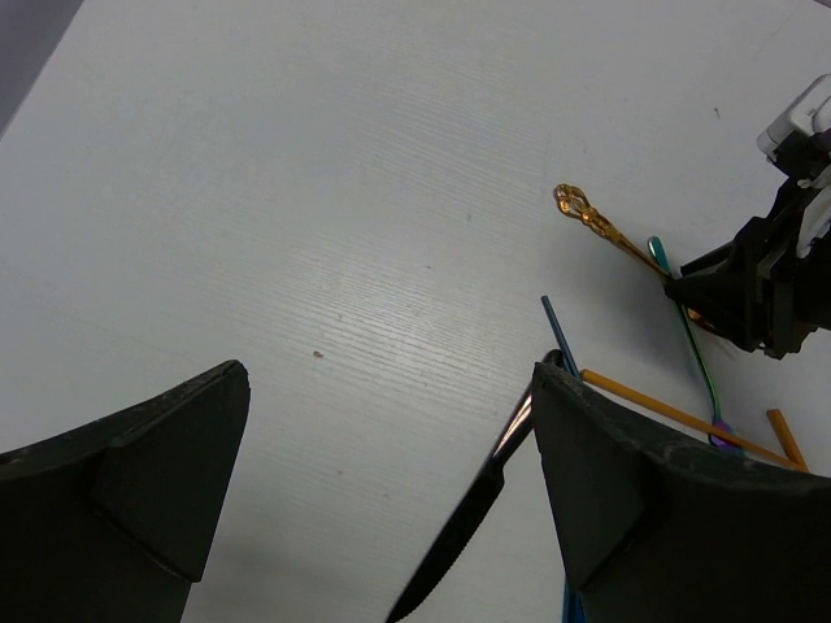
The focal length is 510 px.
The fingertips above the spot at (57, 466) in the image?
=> Yes
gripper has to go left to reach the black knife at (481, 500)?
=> No
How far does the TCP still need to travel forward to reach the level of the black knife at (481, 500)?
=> About 4 centimeters
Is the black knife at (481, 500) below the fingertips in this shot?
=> Yes
